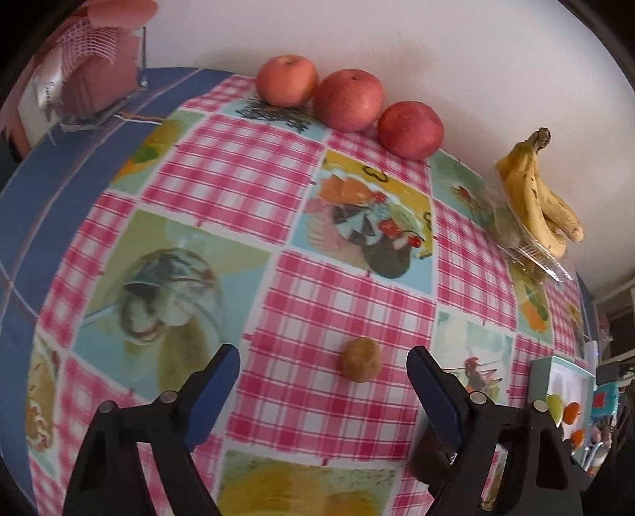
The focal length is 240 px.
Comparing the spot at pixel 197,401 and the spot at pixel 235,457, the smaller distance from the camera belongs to the spot at pixel 197,401.
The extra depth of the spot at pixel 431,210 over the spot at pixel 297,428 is 10 centimetres.
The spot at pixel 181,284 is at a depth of 13 centimetres.
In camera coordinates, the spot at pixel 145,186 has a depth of 15 centimetres.
